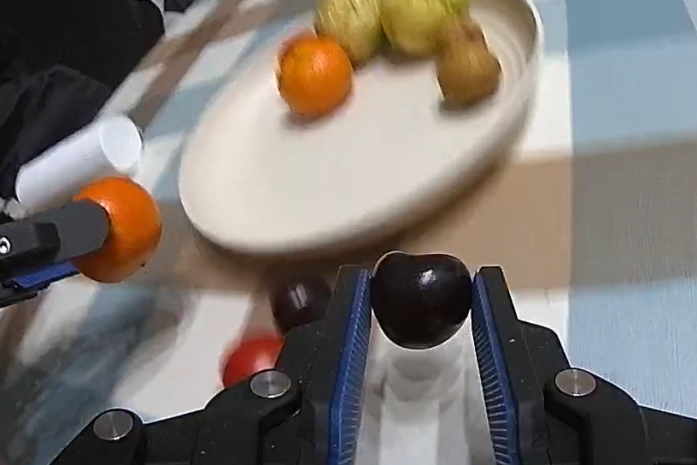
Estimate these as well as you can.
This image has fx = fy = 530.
Query: is the small orange at pixel <315, 73> too wide for a gripper opening of 0.025 metres?
(A) No
(B) Yes
Result: B
Query: Relative to where the plate at pixel <267, 180> is, is the red tomato at pixel <254, 355> farther from the lens or closer to it?
(A) closer
(B) farther
Result: A
Query: What camera-frame translation would place the plate at pixel <267, 180> exactly where the small orange at pixel <315, 73> is (left/right, up/down, forward/back)?
(A) right 0.025 metres, up 0.056 metres and forward 0.002 metres
(B) right 0.025 metres, down 0.056 metres and forward 0.002 metres
(C) left 0.025 metres, down 0.056 metres and forward 0.002 metres
(D) left 0.025 metres, up 0.056 metres and forward 0.002 metres
Result: A
Query: On the screen, which way vertically is the small orange at pixel <315, 73> from the red tomato at pixel <254, 355>? Up or down?
(A) down
(B) up
Result: B
